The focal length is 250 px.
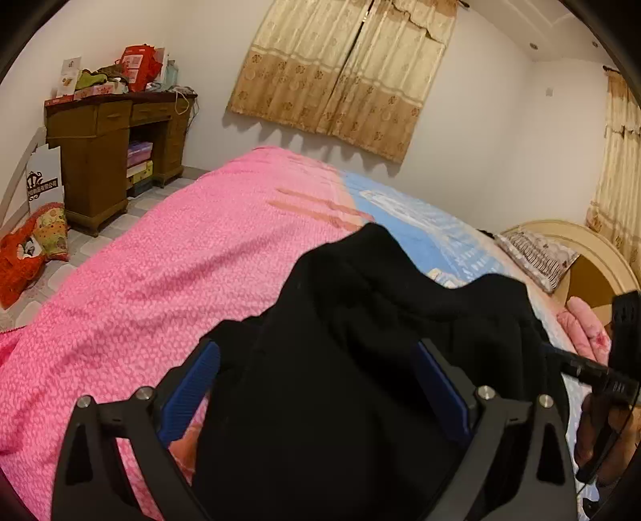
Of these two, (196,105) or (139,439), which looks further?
(196,105)

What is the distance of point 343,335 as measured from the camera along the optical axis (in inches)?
7.07

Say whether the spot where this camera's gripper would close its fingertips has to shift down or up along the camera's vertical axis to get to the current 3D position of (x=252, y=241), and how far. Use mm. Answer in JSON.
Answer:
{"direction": "up", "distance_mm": 78}

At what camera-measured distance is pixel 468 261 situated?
0.656 m

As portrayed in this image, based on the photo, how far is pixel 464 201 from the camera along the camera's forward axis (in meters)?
1.886

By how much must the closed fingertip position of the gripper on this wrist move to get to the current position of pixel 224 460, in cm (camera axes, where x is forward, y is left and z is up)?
(-3.4, 4.7, -6.4)

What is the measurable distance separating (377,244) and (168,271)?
0.673 ft

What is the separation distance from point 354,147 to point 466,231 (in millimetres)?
1099

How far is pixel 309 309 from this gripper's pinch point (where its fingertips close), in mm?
49

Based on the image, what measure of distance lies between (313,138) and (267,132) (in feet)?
1.168

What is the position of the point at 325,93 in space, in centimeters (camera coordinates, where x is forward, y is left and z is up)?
(142.3, -8.9, 129.4)

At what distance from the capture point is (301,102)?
57.76 inches

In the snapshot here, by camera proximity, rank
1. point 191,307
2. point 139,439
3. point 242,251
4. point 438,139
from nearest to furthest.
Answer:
point 139,439 < point 191,307 < point 242,251 < point 438,139

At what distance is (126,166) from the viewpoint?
0.976 m

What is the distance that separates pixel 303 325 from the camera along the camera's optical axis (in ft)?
0.554

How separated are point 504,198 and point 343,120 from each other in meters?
1.473

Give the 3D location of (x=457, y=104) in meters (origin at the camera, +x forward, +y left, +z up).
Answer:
(1.399, -1.173, 1.376)

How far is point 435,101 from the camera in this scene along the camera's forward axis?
1415mm

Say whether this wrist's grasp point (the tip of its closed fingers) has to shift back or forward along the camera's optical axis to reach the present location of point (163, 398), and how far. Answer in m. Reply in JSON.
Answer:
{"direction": "back", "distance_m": 0.067}

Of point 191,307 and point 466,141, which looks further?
point 466,141

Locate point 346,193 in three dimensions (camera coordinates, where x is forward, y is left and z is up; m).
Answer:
(0.740, -0.105, 0.252)

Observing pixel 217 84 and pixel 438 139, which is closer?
pixel 217 84

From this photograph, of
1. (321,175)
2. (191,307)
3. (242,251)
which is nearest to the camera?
(191,307)

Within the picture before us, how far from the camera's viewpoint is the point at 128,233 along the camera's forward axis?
0.855 ft

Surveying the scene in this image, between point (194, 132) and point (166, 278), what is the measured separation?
6.395 feet

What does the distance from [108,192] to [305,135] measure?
1.400 m

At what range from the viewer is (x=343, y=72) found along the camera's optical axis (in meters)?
1.321
